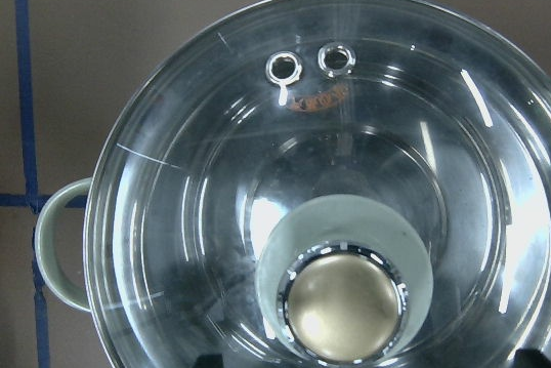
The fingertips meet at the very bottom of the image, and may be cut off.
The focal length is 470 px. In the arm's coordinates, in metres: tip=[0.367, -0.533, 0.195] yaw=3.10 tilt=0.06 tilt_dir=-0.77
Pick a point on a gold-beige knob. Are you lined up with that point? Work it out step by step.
Gold-beige knob: at (342, 307)
Where the gripper would land: (365, 364)
Error right in the image ≈ -0.007 m
Error up in the image ≈ 0.021 m
Image right, in the arm's axes = (cos(yaw), sin(yaw)) = (cos(3.10), sin(3.10)) = (-0.999, 0.042)
Image up, in the arm's axes = (-sin(yaw), cos(yaw)) = (-0.042, -0.999)
Move = error right * image right + error up * image up = -0.007 * (-0.999, 0.042) + 0.021 * (-0.042, -0.999) = (0.006, -0.021) m
New position = tip + move = (0.367, -0.533) + (0.006, -0.021) = (0.373, -0.554) m
Distance to move = sqrt(0.006^2 + (-0.021)^2) = 0.022 m
Lined up (within 0.02 m)? 0.022 >= 0.02, so no
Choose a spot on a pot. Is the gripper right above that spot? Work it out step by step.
Pot: at (349, 199)
Where the gripper would land: (365, 364)
Error right in the image ≈ -0.004 m
Error up in the image ≈ 0.054 m
Image right, in the arm's axes = (cos(yaw), sin(yaw)) = (cos(3.10), sin(3.10)) = (-0.999, 0.042)
Image up, in the arm's axes = (-sin(yaw), cos(yaw)) = (-0.042, -0.999)
Move = error right * image right + error up * image up = -0.004 * (-0.999, 0.042) + 0.054 * (-0.042, -0.999) = (0.002, -0.054) m
New position = tip + move = (0.367, -0.533) + (0.002, -0.054) = (0.369, -0.587) m
Distance to move = sqrt(0.002^2 + (-0.054)^2) = 0.054 m
Lined up (within 0.02 m)? 0.054 >= 0.02, so no
